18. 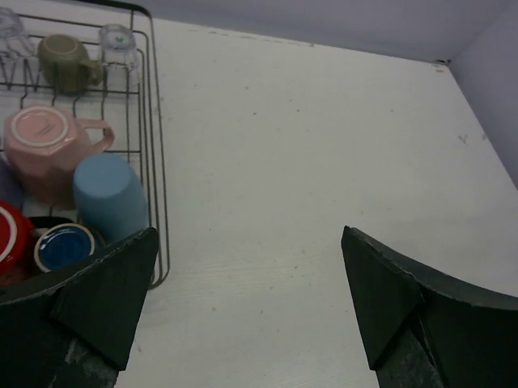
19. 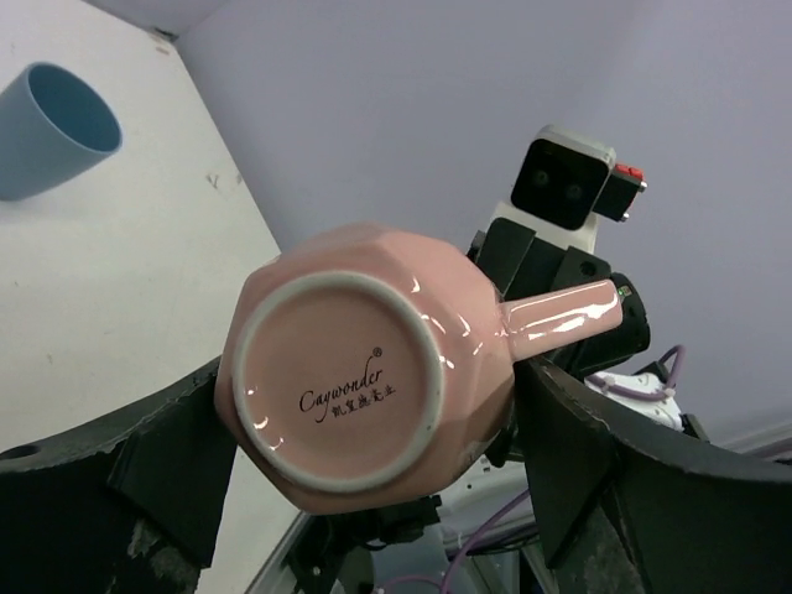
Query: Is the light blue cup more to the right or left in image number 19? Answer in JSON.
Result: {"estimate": "left"}
